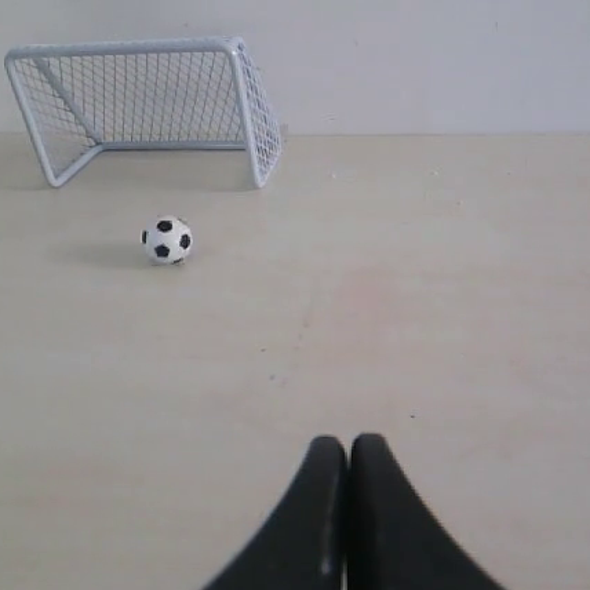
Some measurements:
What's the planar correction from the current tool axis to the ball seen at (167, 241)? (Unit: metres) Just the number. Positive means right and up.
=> [-0.130, -0.058]
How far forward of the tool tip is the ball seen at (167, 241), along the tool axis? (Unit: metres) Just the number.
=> 0.377
